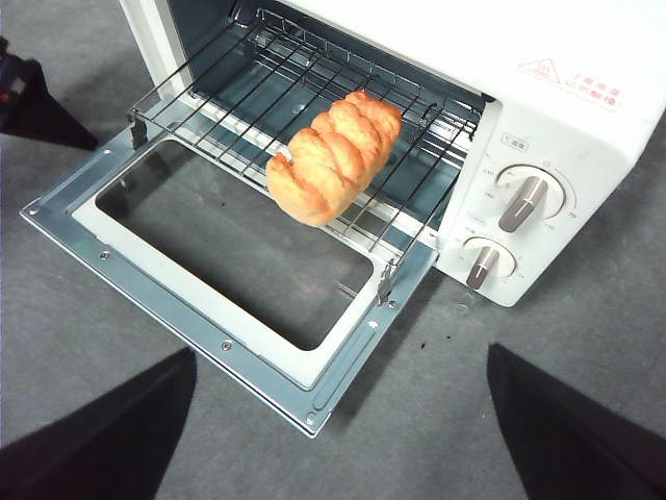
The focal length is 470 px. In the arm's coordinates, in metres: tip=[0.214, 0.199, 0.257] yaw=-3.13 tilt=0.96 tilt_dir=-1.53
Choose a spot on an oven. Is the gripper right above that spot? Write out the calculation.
Oven: pixel (521, 134)
Spot straight below the gripper: (352, 484)
Gap right in the picture ≈ 0.083 m
Gap up in the picture ≈ 0.126 m
Picture right, in the arm's axes = (cos(yaw), sin(yaw)) = (cos(-3.13), sin(-3.13)) = (-1.000, -0.012)
Picture up, in the arm's axes = (-sin(yaw), cos(yaw)) = (0.012, -1.000)
Move = gap right × picture right + gap up × picture up = 0.083 × (-1.000, -0.012) + 0.126 × (0.012, -1.000) = (-0.081, -0.127) m
Target = tip + move = (0.214, 0.199) + (-0.081, -0.127) = (0.133, 0.072) m
Distance to move = √((-0.081)² + (-0.127)²) = 0.151 m
Lined up (within 0.02 m)? 0.151 ≥ 0.02, so no
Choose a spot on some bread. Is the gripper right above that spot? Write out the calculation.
Bread: pixel (340, 151)
Spot straight below the gripper: (352, 484)
Gap right in the picture ≈ -0.005 m
Gap up in the picture ≈ 0.176 m
Picture right, in the arm's axes = (cos(yaw), sin(yaw)) = (cos(-3.13), sin(-3.13)) = (-1.000, -0.012)
Picture up, in the arm's axes = (-sin(yaw), cos(yaw)) = (0.012, -1.000)
Move = gap right × picture right + gap up × picture up = -0.005 × (-1.000, -0.012) + 0.176 × (0.012, -1.000) = (0.007, -0.176) m
Target = tip + move = (0.214, 0.199) + (0.007, -0.176) = (0.221, 0.023) m
Distance to move = √(0.007² + (-0.176)²) = 0.176 m
Lined up (within 0.02 m)? 0.176 ≥ 0.02, so no
